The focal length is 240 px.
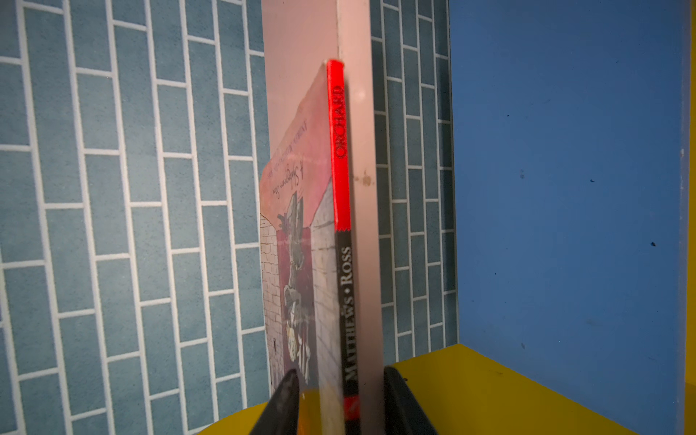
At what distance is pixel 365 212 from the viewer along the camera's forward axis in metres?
0.072

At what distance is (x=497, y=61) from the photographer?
0.291 meters

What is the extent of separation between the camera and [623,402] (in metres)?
0.211

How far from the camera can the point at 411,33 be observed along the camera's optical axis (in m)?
0.450

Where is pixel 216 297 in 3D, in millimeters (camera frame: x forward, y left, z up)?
(344, 175, -85)

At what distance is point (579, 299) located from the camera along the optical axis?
235 mm

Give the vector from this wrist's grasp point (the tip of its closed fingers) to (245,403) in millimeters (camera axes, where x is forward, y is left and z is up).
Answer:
(276, 144, -191)

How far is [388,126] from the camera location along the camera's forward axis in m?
0.439

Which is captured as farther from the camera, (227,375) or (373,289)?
(227,375)

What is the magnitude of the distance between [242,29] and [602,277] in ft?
1.635

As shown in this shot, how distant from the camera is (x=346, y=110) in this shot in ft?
0.229

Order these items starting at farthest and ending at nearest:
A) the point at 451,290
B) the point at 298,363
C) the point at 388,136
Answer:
the point at 451,290
the point at 388,136
the point at 298,363

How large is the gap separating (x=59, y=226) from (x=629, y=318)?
585 mm

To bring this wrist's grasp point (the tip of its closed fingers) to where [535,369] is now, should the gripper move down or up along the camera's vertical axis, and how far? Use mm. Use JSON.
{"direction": "down", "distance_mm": 93}

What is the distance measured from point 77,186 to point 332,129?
38.5 centimetres

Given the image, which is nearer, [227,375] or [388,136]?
[227,375]

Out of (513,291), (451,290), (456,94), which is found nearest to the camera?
(513,291)

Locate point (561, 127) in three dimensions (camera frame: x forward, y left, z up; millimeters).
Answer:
(239, -218, 97)

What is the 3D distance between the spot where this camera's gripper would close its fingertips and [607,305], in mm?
268

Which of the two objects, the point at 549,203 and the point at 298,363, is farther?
the point at 549,203

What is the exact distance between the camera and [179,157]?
1.061ft

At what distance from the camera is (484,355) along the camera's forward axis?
0.330 meters

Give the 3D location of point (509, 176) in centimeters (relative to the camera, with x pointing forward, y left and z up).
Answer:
(28.8, -20.0, 6.3)

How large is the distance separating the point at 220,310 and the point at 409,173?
37.9cm

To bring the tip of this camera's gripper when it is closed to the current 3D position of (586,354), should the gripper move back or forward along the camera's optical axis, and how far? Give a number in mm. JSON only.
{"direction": "forward", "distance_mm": 137}

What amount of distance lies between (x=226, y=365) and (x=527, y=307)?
0.401 meters
